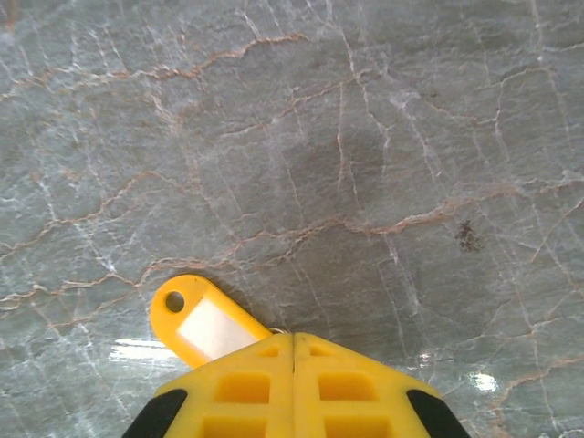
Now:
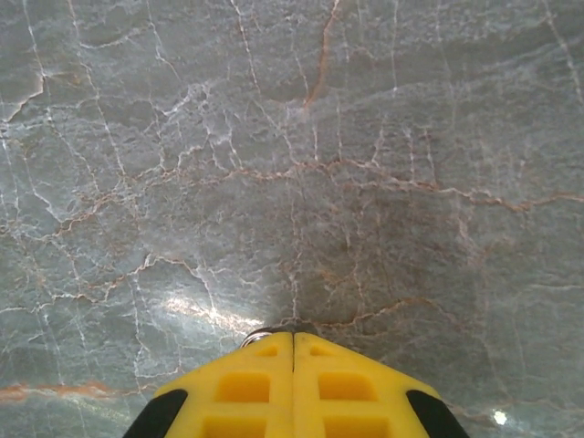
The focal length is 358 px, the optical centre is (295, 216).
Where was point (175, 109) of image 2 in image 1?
out of view
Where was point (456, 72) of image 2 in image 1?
out of view
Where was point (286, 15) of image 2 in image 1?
out of view
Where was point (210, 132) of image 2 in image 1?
out of view
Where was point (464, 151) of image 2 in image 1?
[138, 38]
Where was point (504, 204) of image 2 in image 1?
[181, 74]
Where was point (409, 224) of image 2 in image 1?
[117, 110]
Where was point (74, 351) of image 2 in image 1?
out of view
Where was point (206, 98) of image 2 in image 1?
out of view
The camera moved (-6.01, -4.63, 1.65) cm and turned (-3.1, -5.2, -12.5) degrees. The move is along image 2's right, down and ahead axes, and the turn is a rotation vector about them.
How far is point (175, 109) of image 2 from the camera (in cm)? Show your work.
Same point in image 1: out of view, so can't triangulate
Depth ≈ 9.3 cm
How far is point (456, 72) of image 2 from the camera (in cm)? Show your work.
Same point in image 1: out of view, so can't triangulate
Depth ≈ 7.8 cm
